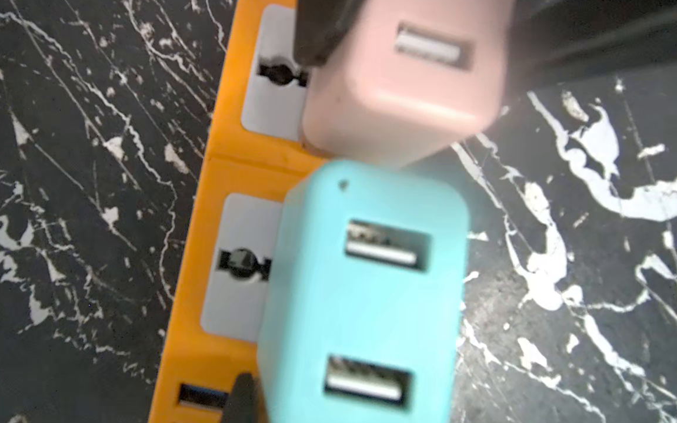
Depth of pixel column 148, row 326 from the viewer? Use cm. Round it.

The z-distance from the camera to pixel column 148, row 326 is 11 centimetres.

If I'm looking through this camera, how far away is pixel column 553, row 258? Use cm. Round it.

From the lens, pixel column 553, row 258 is about 14 centimetres away.

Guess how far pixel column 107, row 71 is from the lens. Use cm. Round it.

Pixel column 107, row 71 has a depth from the camera of 11 centimetres.

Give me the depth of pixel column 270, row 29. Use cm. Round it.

Seen from the camera, pixel column 270, row 29 lies at a depth of 9 centimetres.

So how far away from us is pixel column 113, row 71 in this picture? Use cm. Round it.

Pixel column 113, row 71 has a depth from the camera of 11 centimetres.

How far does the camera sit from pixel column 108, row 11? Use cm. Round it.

Pixel column 108, row 11 has a depth from the camera of 11 centimetres.

